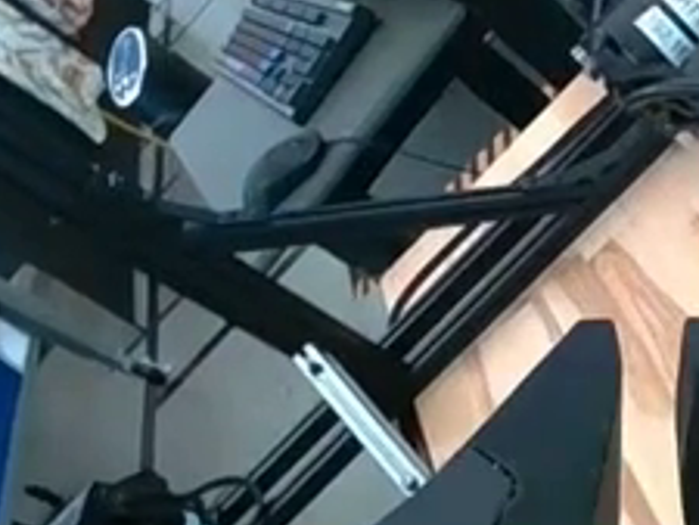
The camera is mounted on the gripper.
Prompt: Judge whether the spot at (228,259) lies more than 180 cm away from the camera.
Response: no

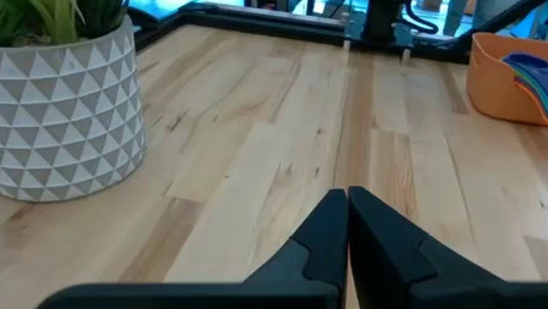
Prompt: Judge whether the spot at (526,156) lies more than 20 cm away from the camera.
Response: yes

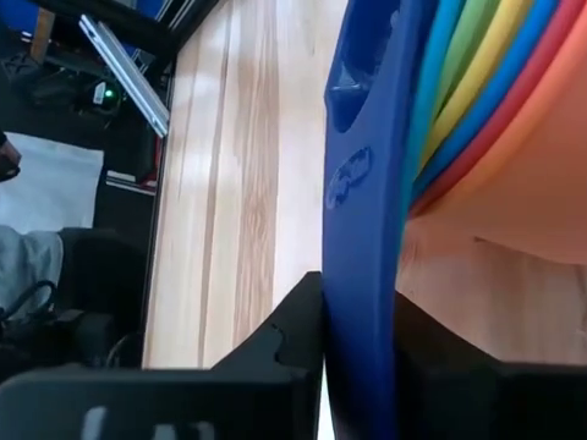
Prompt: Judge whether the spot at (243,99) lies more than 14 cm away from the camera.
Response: yes

